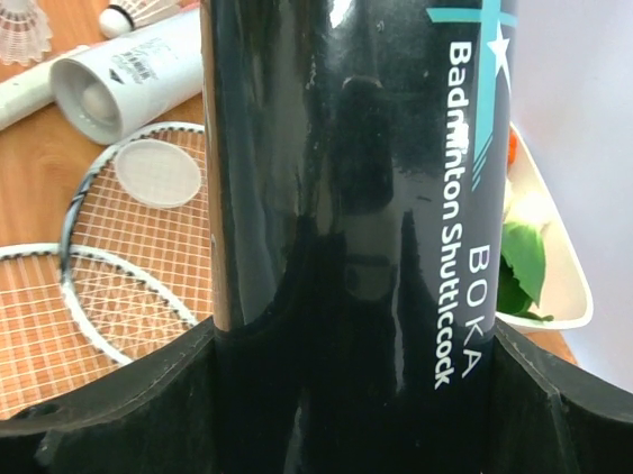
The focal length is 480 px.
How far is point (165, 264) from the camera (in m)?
0.37
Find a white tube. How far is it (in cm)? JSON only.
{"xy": [120, 83], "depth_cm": 35.0}
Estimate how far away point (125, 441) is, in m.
0.08
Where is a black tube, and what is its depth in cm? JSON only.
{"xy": [359, 84], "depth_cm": 8.1}
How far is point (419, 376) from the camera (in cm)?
9.6
